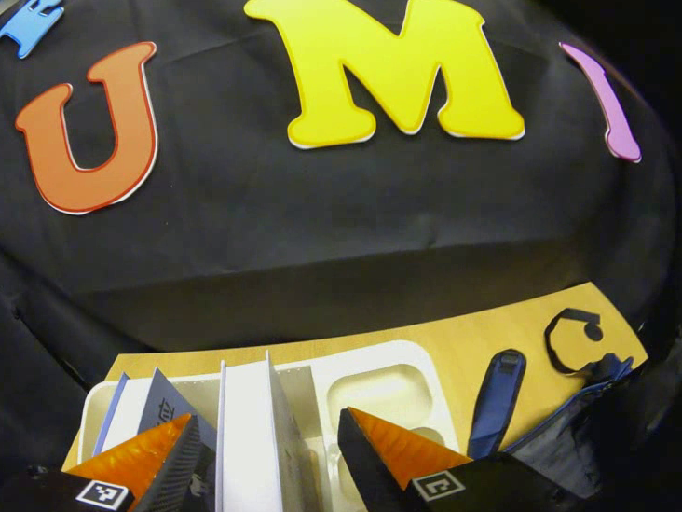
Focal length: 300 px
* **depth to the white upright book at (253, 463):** 11.0 cm
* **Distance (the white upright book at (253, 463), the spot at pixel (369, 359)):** 14.4 cm
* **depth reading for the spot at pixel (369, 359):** 23.7 cm
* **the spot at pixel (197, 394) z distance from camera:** 22.0 cm
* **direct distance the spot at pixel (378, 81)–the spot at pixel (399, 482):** 40.9 cm
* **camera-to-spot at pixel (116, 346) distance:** 48.0 cm
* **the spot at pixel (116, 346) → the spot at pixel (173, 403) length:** 49.0 cm
